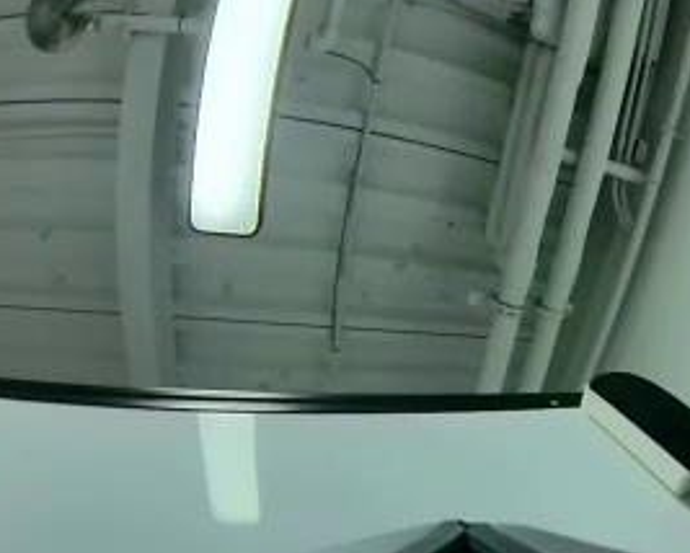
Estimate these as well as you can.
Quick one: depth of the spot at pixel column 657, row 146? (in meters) Estimated at 1.056 m.
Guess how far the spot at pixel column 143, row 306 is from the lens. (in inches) It's 48.6 in away.
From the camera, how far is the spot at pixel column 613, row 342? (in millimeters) Approximately 1197 mm.
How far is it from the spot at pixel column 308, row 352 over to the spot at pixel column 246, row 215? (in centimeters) The distance is about 67.3 cm.
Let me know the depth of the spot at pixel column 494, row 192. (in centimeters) Approximately 140.3 cm.
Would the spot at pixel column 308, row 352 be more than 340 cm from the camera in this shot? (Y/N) N
